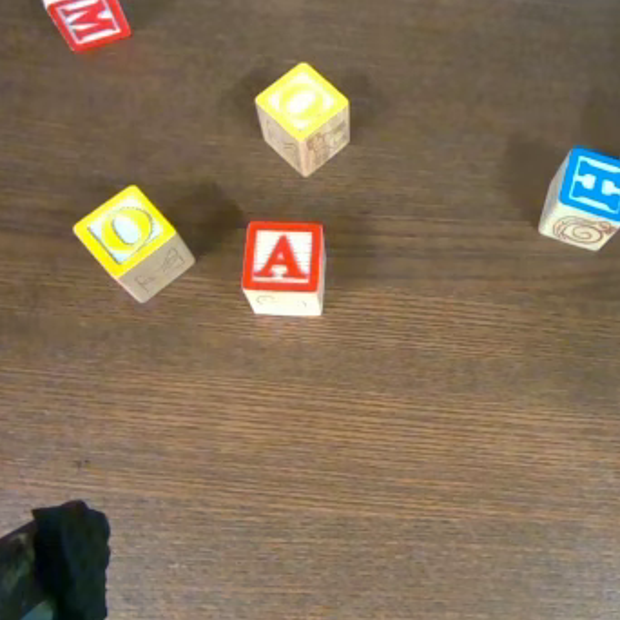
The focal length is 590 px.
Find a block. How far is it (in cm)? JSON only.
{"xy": [127, 232], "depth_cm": 23.5}
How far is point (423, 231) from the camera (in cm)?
27.7
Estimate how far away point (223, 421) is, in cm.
24.5
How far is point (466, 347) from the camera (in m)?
0.261
